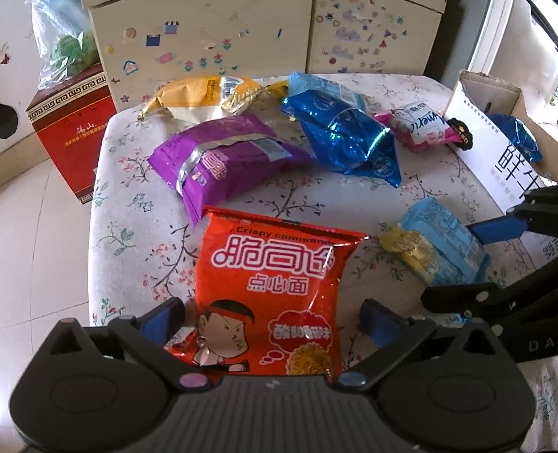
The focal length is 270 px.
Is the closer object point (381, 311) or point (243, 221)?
point (381, 311)

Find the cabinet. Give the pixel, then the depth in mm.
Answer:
[211,34], 252 mm

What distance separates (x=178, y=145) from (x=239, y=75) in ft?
0.639

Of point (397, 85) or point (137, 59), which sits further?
point (397, 85)

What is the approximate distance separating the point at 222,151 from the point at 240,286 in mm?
95

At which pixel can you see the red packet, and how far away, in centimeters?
(276, 305), 11.6 centimeters

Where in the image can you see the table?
(131, 226)

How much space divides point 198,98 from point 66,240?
51.2cm

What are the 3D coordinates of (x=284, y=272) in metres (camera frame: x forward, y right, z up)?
(0.125, 0.002, -0.021)

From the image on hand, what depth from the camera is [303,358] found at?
0.105 meters

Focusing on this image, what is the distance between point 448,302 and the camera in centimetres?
12.4

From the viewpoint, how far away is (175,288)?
0.493ft

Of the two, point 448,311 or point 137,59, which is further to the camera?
point 137,59

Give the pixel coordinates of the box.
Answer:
(493,114)

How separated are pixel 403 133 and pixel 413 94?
0.578ft

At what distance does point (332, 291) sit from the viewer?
12.8 centimetres

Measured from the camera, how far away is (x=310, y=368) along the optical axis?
0.104m

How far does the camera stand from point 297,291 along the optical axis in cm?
11.9

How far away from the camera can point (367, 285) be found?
0.519 feet

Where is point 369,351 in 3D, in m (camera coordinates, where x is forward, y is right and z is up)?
(0.134, 0.052, -0.070)

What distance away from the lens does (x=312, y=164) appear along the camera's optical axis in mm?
218
